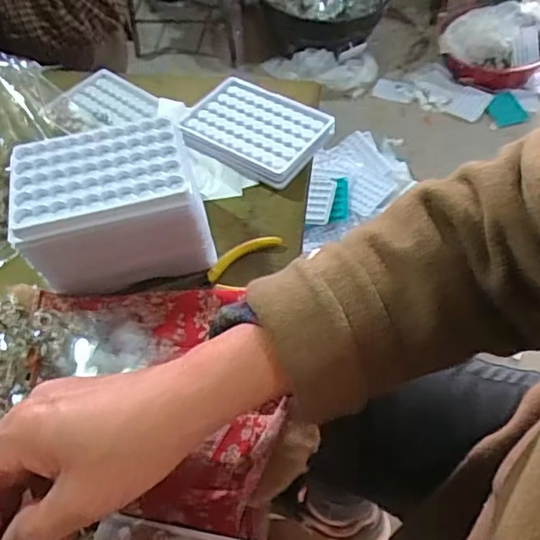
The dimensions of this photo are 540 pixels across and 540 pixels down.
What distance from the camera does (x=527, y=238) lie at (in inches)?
10.77

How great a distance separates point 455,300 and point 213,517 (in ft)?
0.64

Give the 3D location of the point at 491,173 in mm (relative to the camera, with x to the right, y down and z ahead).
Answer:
(119, -52, 290)

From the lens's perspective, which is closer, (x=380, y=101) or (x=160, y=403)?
(x=160, y=403)

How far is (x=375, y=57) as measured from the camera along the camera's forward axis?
5.761 feet

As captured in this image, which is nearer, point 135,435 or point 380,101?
point 135,435

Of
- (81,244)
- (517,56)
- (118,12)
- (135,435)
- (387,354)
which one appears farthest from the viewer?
(517,56)

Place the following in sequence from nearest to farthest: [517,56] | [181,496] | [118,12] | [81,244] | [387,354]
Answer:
[387,354] → [181,496] → [81,244] → [118,12] → [517,56]

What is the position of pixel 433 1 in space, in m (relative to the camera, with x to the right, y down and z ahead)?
(0.539, -0.888, 1.778)

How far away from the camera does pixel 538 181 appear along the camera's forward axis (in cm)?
26.1

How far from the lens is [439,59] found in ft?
5.78

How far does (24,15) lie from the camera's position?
72.0cm

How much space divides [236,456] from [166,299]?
13.0cm

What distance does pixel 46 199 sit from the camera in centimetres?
37.1

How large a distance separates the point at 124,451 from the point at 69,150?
238 millimetres

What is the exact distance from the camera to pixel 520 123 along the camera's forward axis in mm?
1641

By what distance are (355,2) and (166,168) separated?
1529 mm

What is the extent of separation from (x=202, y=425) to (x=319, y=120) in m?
0.35

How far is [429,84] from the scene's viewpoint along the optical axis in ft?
5.56

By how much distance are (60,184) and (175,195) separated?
0.08m

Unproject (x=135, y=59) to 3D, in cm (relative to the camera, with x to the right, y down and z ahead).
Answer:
(-46.4, -72.5, 185.1)

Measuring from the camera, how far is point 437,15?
181.0 centimetres

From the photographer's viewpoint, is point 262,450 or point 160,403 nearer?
point 160,403
